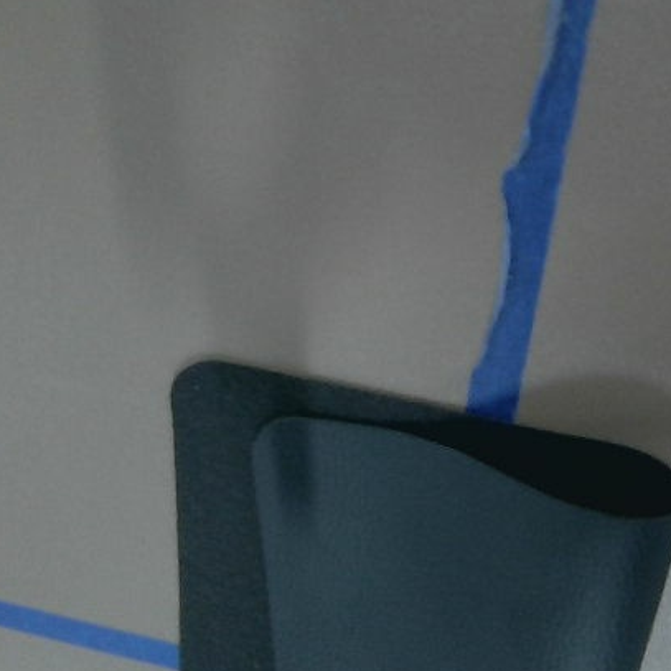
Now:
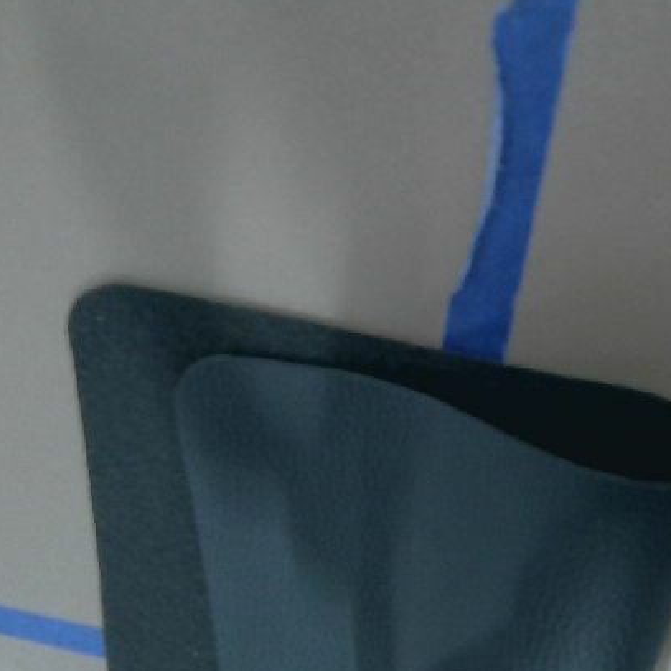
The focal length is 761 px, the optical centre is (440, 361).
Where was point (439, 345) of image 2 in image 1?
[462, 409]
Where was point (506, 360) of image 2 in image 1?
[515, 420]
